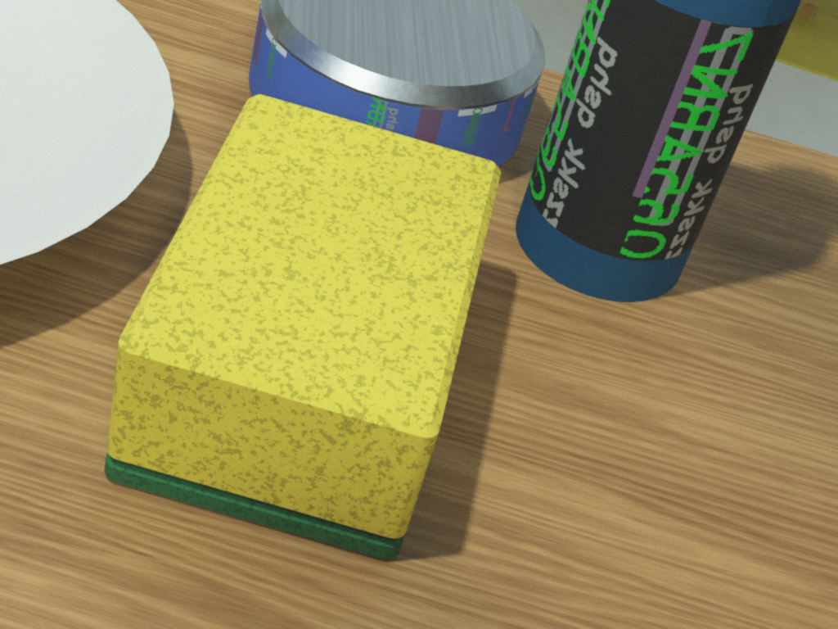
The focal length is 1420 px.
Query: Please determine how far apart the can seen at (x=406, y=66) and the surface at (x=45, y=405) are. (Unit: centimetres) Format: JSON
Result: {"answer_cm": 14.0}
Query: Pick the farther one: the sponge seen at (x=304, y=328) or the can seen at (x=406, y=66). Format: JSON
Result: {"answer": "can"}
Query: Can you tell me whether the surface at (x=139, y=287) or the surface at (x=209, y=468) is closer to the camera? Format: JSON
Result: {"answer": "surface at (x=209, y=468)"}
